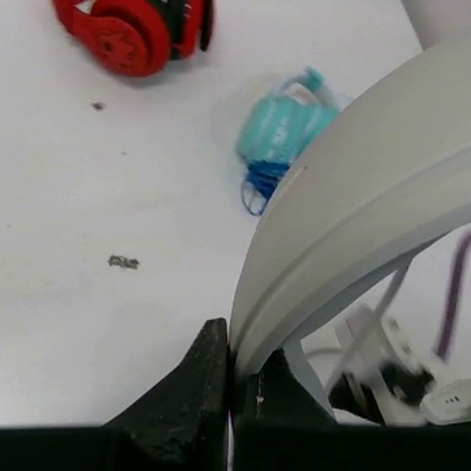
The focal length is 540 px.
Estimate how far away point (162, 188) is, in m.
0.55
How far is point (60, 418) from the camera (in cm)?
45.0
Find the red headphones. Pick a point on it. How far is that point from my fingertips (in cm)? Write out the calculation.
Where the fingertips would meet: pixel (245, 339), depth ≈ 14.9 cm
Red headphones: pixel (135, 30), depth ≈ 50.0 cm
Ahead = object depth − fingertip depth = 50.0 − 14.9 = 35.1 cm
Right of the fingertips ≈ -11.8 cm
Down from the fingertips ≈ -25.1 cm
Straight-line distance = √(ahead² + right² + down²) = √(35.1² + (-11.8)² + (-25.1)²) = 44.7 cm
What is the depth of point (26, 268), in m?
0.47
